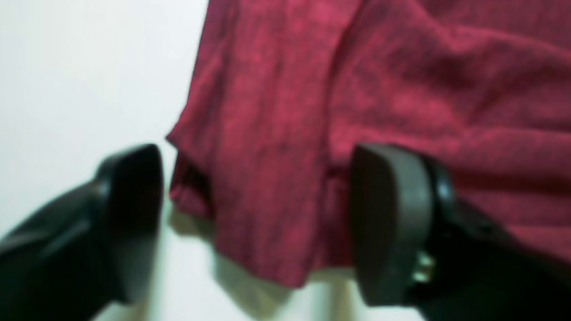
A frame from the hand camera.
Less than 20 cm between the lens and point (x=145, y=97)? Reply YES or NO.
YES
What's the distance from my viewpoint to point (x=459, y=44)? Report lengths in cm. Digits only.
13.6
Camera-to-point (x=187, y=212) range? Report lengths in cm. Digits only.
14.0
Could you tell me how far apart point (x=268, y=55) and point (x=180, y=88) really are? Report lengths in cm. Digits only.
4.1
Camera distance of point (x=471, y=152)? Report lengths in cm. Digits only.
12.5
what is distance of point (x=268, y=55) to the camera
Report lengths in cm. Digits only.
12.1
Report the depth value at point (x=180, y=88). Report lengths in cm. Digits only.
14.3
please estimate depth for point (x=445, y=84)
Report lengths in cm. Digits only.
13.6
